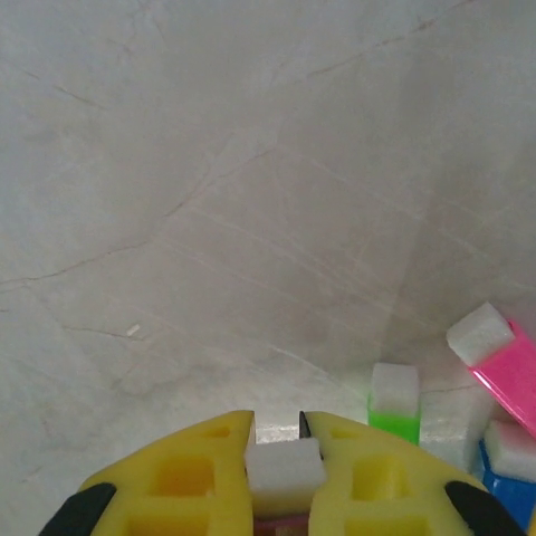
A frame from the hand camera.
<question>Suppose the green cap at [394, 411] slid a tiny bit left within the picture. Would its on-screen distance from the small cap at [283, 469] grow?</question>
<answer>no</answer>
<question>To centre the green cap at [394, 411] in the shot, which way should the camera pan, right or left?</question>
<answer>right</answer>
